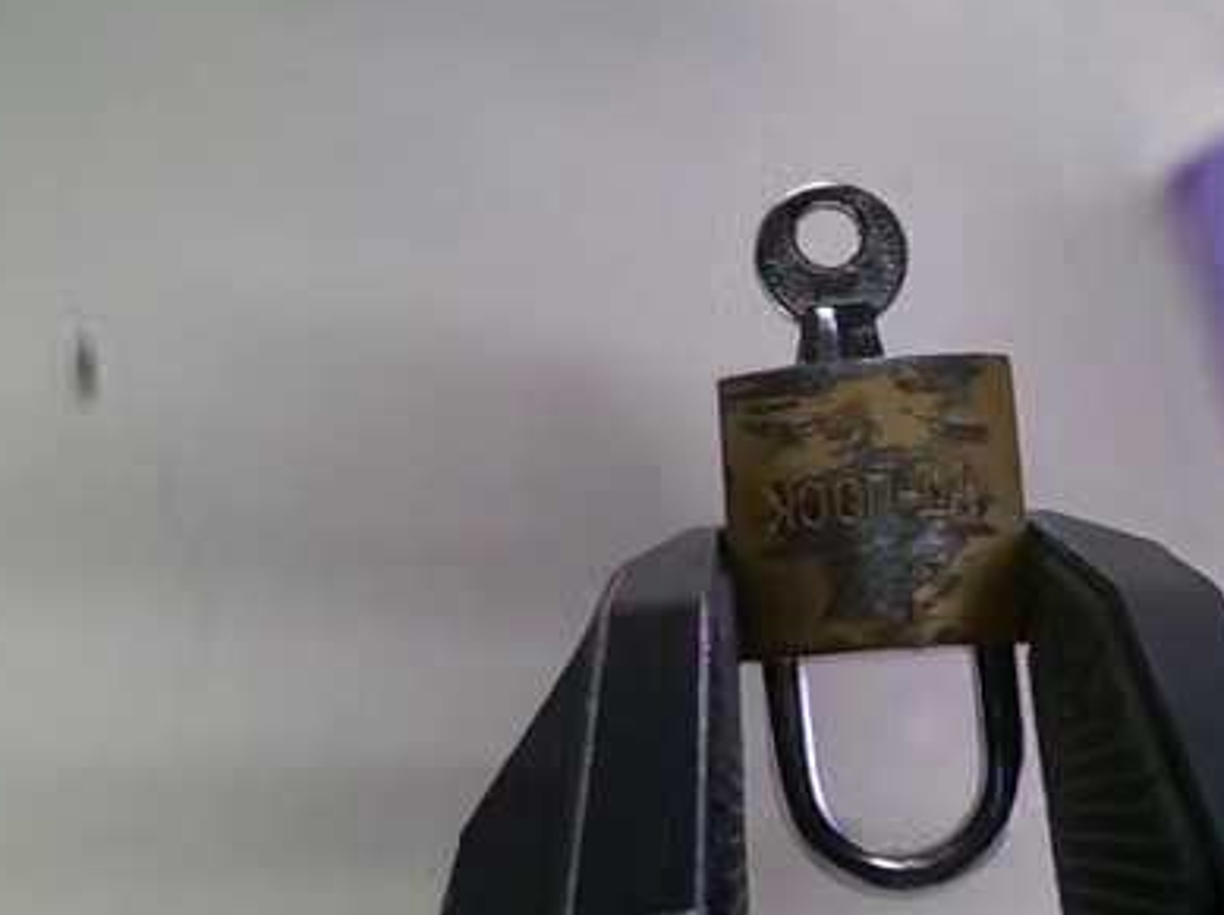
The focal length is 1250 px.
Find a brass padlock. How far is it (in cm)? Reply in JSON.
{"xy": [876, 514], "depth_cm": 9.5}
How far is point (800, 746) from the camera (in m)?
0.101
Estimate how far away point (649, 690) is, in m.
0.074
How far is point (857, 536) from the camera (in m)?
0.095
